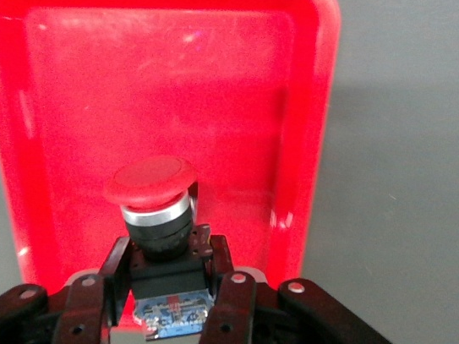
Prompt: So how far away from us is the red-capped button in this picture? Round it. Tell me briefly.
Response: The distance from the camera to the red-capped button is 13 centimetres.

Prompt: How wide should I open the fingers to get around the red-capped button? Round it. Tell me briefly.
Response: The red-capped button has a width of 4 centimetres.

